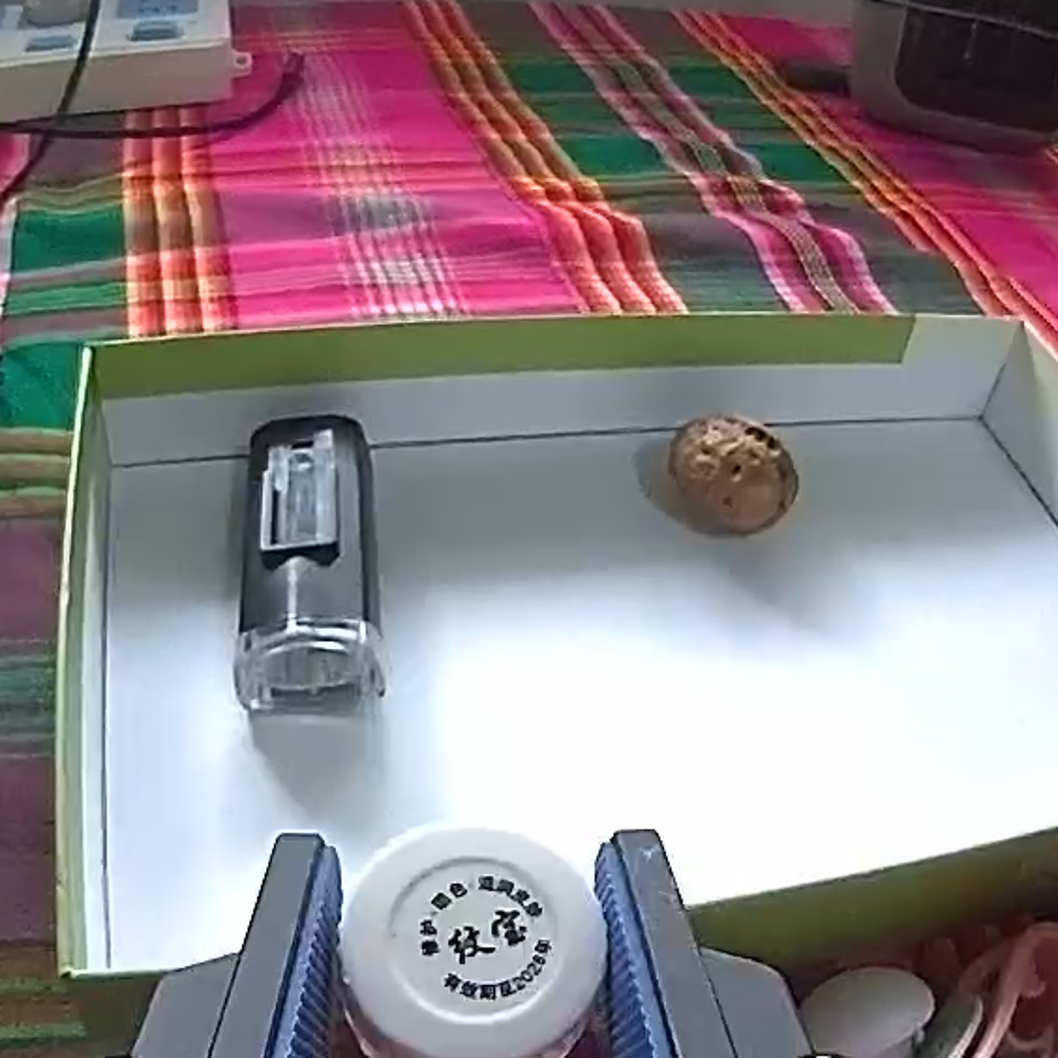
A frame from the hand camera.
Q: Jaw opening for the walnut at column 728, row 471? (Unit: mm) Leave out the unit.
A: 28
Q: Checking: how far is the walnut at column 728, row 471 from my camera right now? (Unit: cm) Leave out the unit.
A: 24.6
